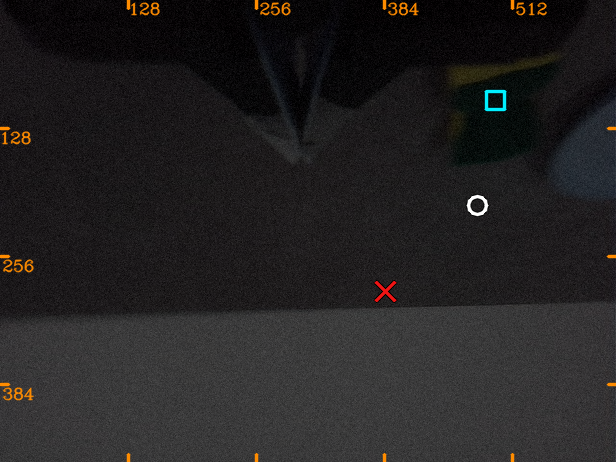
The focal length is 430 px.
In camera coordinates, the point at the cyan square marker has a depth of 30.6 cm.
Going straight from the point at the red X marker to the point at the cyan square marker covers 47.3 cm.
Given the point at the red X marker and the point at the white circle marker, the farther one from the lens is the point at the red X marker.
